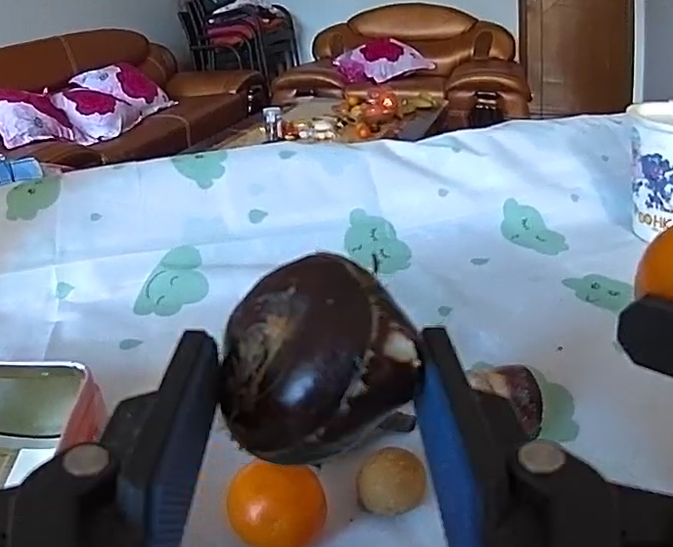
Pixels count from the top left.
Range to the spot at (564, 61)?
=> 3.96 m
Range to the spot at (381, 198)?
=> 0.45 m
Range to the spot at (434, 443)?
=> 0.10 m
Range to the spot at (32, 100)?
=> 2.27 m
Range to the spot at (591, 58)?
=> 3.90 m
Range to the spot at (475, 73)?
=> 3.28 m
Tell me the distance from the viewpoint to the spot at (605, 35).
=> 3.81 m
